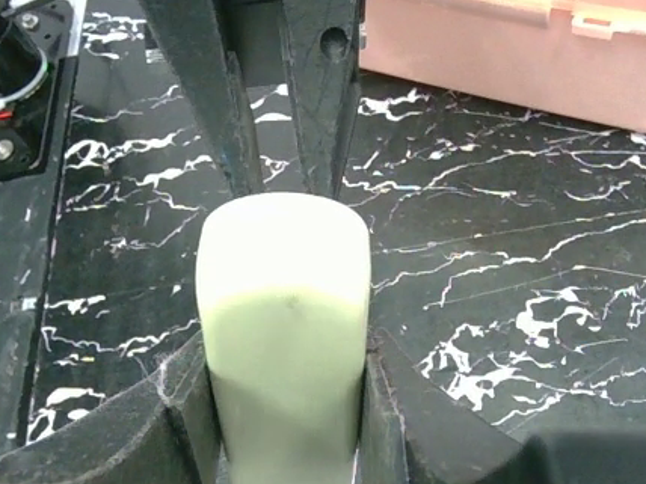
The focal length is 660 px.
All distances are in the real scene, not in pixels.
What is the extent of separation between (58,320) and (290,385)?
0.372 metres

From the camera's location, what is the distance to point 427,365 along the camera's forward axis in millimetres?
379

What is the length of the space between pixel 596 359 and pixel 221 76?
0.907 ft

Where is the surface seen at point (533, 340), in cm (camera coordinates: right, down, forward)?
(12.1, 5.7, 37.4)

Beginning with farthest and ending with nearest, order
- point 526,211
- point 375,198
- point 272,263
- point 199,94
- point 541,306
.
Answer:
point 375,198 → point 526,211 → point 541,306 → point 199,94 → point 272,263

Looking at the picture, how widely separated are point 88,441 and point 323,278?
4.7cm

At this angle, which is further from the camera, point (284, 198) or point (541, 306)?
point (541, 306)

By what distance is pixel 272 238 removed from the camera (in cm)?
11.3

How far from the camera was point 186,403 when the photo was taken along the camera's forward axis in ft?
0.340

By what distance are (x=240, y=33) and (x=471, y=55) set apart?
0.244m

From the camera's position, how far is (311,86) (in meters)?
0.188

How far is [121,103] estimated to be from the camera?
1.768ft

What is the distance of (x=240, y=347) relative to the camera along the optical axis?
116 mm

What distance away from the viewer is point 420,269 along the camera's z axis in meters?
0.411

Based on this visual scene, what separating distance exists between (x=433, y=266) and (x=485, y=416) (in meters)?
0.099

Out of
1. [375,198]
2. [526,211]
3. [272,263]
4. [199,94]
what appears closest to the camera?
[272,263]

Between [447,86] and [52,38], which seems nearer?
[447,86]

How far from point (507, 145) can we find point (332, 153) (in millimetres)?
276

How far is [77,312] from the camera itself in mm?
445

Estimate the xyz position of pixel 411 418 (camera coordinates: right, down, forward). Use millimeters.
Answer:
(12, 24, 89)

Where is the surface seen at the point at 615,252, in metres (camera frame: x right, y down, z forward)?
(0.175, 0.007, 0.391)

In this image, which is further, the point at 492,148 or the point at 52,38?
the point at 52,38

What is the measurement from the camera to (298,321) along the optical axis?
11.4 centimetres
